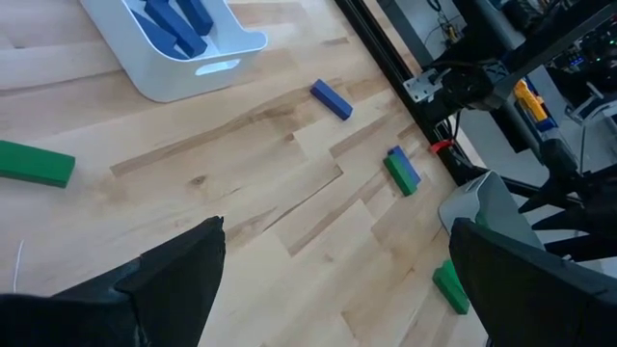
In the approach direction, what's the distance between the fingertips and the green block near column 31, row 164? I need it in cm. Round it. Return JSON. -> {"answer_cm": 13}
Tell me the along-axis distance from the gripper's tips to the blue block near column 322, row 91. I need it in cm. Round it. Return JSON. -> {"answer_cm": 41}
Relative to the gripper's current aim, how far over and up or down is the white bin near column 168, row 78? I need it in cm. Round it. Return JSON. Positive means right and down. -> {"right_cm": -15, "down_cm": -4}
